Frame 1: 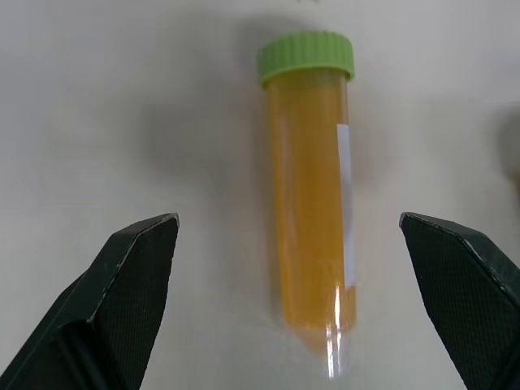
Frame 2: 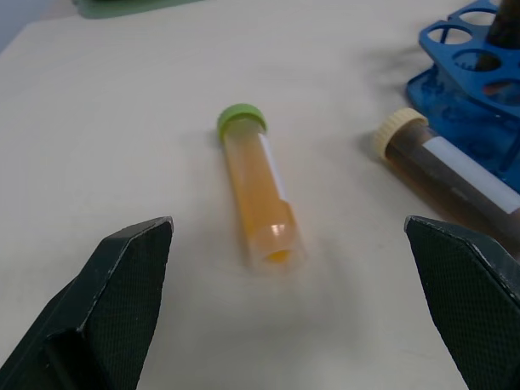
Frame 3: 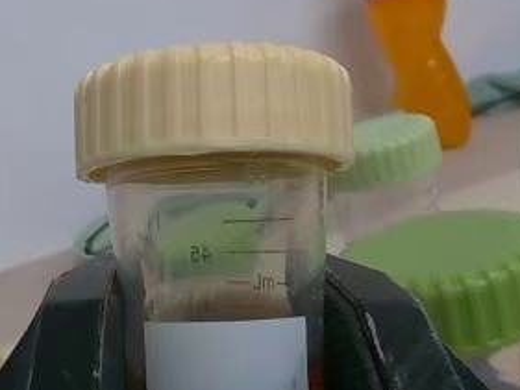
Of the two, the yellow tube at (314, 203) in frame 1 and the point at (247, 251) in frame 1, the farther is the point at (247, 251) in frame 1.
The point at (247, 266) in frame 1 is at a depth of 13.4 centimeters.
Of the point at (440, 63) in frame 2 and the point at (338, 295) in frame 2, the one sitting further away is the point at (440, 63) in frame 2.
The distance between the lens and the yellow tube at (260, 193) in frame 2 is 17.2 centimeters.
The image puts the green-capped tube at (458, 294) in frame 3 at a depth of 11.4 centimeters.
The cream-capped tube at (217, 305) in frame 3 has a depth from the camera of 7.9 centimeters.
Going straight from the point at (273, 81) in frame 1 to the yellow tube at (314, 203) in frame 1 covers 4.6 centimeters.
